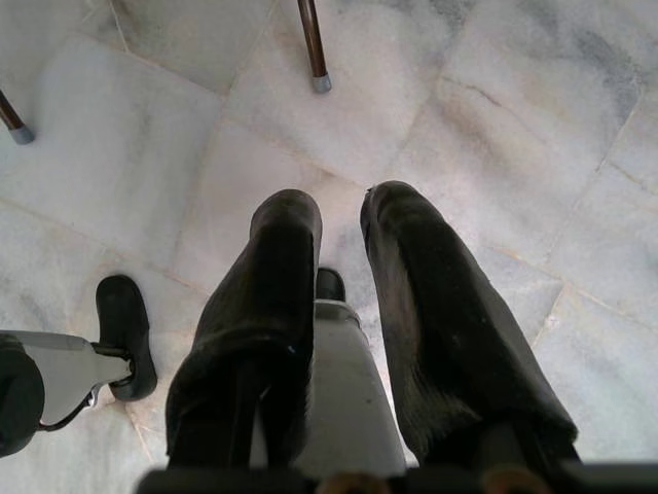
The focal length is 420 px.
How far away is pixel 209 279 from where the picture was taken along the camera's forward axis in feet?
2.166

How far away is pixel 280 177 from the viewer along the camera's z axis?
0.652 metres

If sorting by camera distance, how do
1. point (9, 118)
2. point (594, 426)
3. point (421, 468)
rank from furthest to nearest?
point (594, 426)
point (9, 118)
point (421, 468)

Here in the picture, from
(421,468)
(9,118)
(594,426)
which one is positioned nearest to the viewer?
(421,468)

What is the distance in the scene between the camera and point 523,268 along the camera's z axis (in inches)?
25.93

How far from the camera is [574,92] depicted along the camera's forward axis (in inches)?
25.30

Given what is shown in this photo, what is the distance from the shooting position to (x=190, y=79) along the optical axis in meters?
0.647

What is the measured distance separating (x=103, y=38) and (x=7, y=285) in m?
0.424

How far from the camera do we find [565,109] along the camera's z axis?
644 mm

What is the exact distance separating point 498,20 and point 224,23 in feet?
1.397

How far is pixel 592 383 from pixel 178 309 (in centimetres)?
68.1

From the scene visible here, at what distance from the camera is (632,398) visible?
0.667 meters

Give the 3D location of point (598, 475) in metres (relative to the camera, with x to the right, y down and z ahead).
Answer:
(0.040, 0.035, 0.061)

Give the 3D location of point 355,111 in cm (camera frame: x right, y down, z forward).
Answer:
(4.1, -20.6, 64.5)

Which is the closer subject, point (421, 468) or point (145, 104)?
point (421, 468)

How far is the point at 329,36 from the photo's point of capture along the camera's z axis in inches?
25.22

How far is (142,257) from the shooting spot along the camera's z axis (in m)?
0.660

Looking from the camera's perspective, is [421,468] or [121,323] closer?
[421,468]

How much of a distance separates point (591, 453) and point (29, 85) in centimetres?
108.2

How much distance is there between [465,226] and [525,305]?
0.161m

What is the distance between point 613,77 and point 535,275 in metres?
0.331

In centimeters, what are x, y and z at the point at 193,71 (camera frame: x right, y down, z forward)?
(-21.2, -27.0, 64.7)
